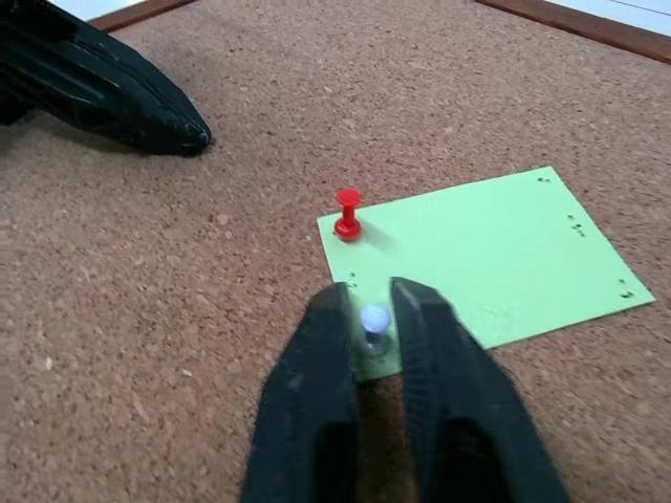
From the viewpoint of this photo, pixel x=560, y=292 is 4.1 inches away.
From the viewpoint of this photo, pixel x=238, y=465 is 3.3 inches away.
From the viewpoint of this photo, pixel x=326, y=231 is 4.8 inches away.
Given pixel x=171, y=230 and pixel x=359, y=373, the farther one from the lens is pixel x=171, y=230.
The z-distance from the camera to pixel x=520, y=363 is 3.7 inches.
